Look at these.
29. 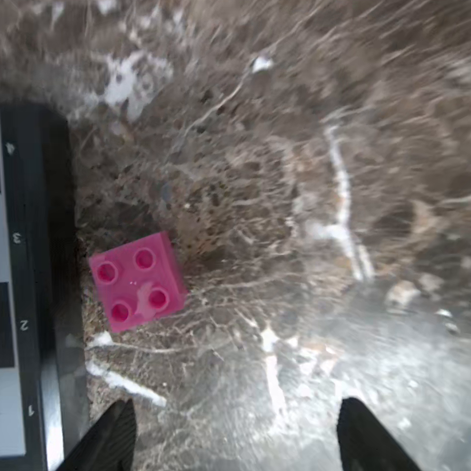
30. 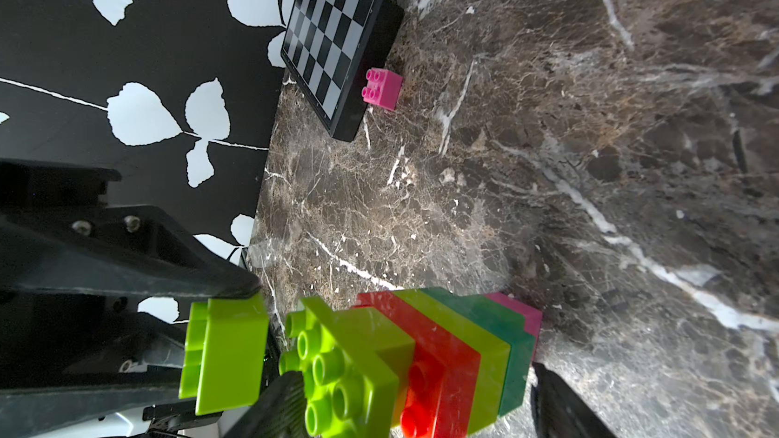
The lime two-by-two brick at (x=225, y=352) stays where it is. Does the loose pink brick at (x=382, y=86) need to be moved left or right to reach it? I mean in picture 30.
left
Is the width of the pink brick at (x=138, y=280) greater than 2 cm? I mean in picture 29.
yes
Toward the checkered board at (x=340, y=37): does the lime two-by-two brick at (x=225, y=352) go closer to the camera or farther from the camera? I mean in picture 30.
farther
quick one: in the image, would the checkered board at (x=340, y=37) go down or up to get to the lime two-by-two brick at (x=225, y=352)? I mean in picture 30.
down
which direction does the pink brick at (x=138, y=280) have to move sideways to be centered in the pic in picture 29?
right
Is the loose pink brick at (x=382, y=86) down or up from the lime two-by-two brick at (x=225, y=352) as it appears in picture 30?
up
